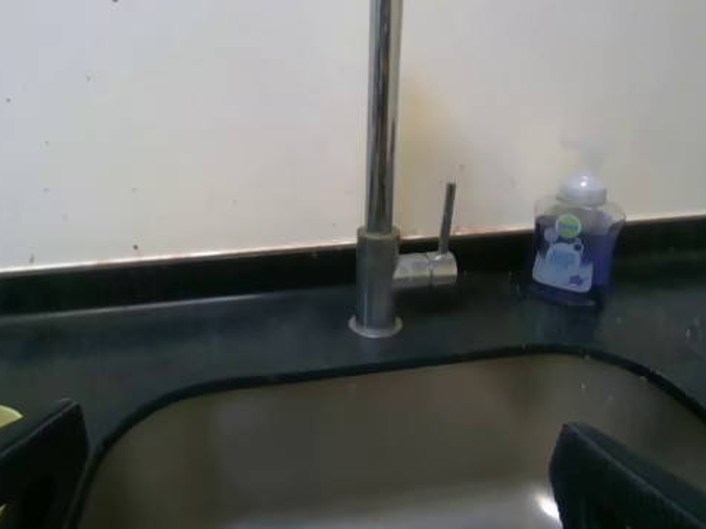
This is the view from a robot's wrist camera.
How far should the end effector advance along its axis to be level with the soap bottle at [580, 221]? 35.5 centimeters
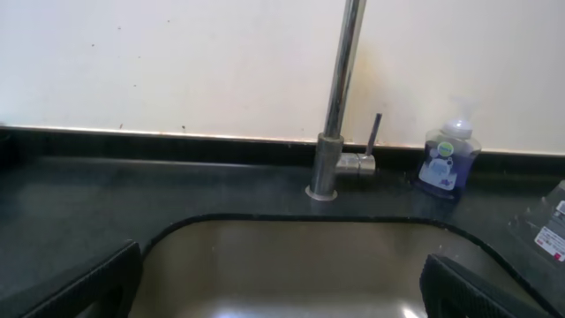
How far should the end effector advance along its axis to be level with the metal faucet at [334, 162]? 28.6 centimeters
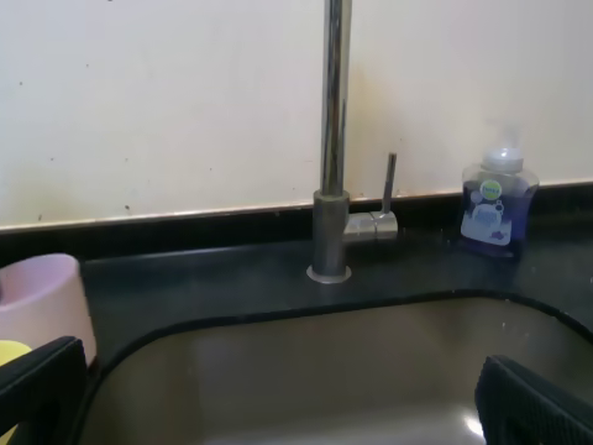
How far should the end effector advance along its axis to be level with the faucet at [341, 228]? 28.9 centimeters
